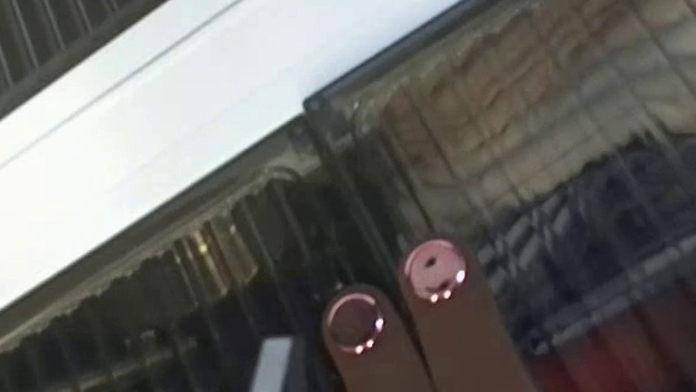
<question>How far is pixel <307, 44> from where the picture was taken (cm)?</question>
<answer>The camera is 25.1 cm from pixel <307, 44>.</answer>
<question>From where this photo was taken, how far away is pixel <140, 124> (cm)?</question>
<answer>I'd say 26.3 cm.</answer>
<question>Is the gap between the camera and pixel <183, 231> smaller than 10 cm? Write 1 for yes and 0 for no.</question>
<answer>0</answer>
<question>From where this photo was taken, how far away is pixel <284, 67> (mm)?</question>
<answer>Approximately 251 mm.</answer>
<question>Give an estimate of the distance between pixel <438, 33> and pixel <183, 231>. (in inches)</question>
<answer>Approximately 3.6 in.</answer>
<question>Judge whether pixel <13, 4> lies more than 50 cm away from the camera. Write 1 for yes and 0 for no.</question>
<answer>0</answer>
